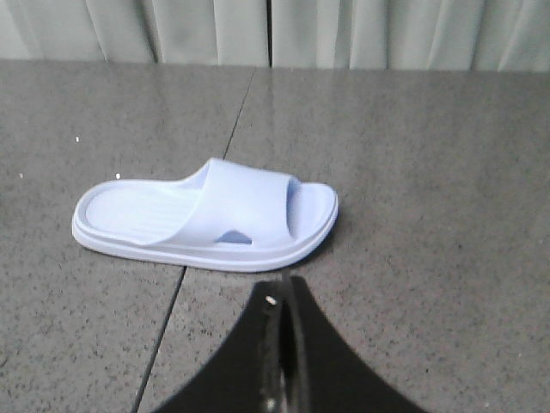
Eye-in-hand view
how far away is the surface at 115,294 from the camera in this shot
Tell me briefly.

About 34.3 cm.

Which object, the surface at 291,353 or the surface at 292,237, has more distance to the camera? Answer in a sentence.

I'd go with the surface at 292,237.

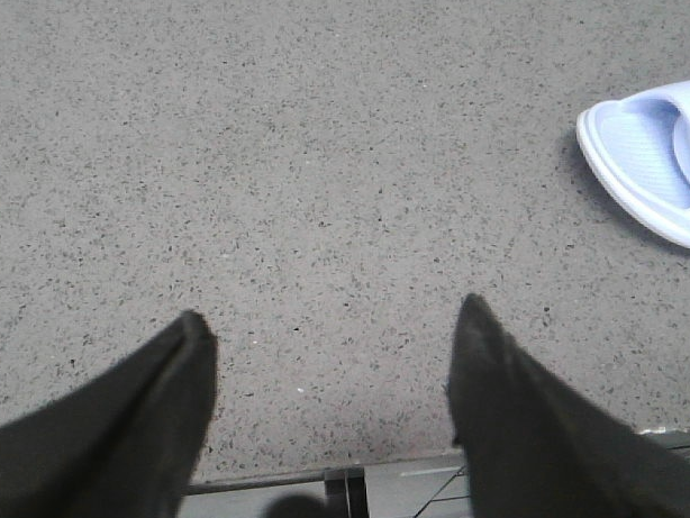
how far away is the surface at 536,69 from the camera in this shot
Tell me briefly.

About 36.8 cm.

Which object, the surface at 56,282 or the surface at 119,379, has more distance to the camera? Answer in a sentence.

I'd go with the surface at 56,282.

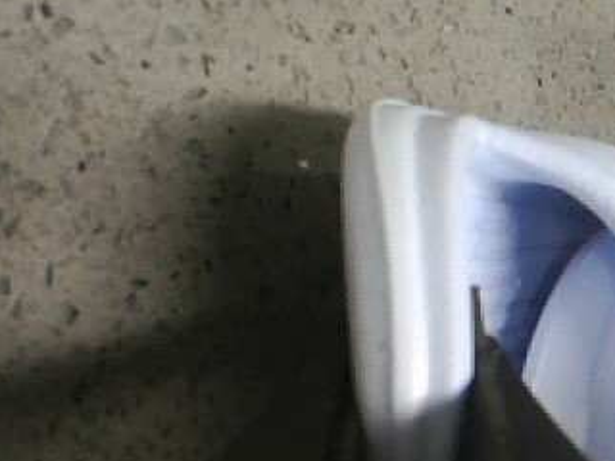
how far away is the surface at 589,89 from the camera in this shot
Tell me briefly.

About 22.7 cm.

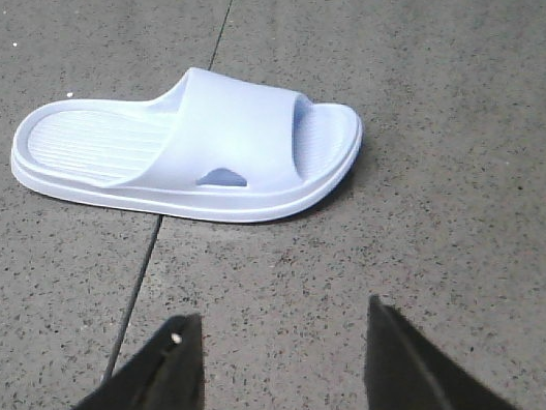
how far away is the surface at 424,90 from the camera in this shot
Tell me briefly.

About 42.8 cm.

